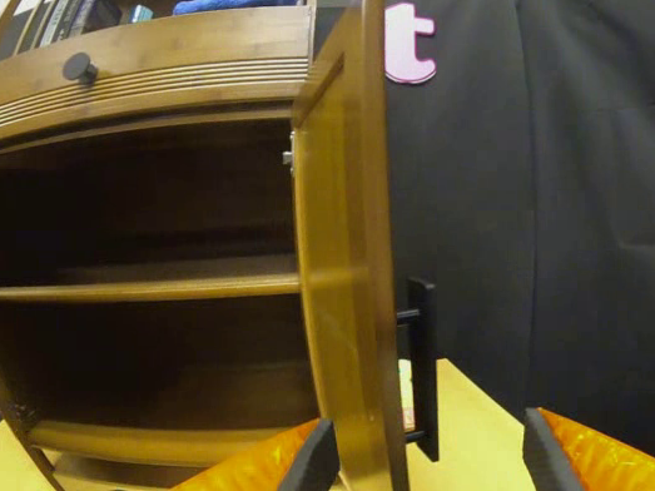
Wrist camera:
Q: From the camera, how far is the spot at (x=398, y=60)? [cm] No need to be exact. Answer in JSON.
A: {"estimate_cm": 83}
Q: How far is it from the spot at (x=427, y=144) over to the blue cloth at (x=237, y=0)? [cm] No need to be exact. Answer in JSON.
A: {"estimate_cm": 56}
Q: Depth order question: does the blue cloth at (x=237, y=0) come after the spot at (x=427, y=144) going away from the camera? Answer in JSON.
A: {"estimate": false}
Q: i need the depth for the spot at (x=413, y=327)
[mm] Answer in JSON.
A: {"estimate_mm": 247}
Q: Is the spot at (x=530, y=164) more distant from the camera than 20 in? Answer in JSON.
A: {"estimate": true}
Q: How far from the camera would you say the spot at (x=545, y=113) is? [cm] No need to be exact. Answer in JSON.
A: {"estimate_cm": 89}
